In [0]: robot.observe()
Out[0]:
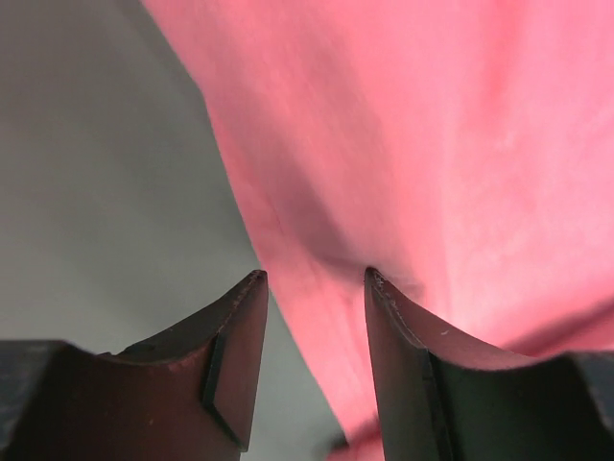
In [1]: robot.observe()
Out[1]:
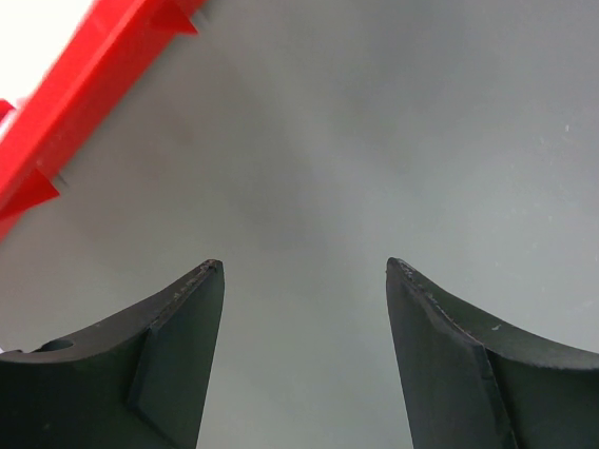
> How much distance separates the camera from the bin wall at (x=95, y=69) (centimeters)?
About 15.3 cm
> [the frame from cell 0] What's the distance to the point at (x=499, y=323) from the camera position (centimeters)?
About 17.0 cm
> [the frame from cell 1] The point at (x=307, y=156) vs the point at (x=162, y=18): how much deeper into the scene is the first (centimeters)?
About 4.9 cm
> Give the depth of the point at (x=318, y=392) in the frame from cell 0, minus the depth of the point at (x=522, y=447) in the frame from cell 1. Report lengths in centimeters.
12.7 cm
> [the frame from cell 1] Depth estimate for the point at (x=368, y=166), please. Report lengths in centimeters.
About 21.4 cm
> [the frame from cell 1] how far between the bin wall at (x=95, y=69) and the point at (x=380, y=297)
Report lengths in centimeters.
About 18.2 cm
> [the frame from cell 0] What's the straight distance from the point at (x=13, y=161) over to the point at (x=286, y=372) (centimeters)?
About 14.4 cm
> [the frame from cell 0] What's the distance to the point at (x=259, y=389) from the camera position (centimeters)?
About 18.8 cm
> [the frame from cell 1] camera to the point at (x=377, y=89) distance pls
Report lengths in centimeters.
About 19.9 cm
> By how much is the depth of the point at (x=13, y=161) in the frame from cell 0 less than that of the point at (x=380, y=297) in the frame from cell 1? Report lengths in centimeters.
10.2 cm
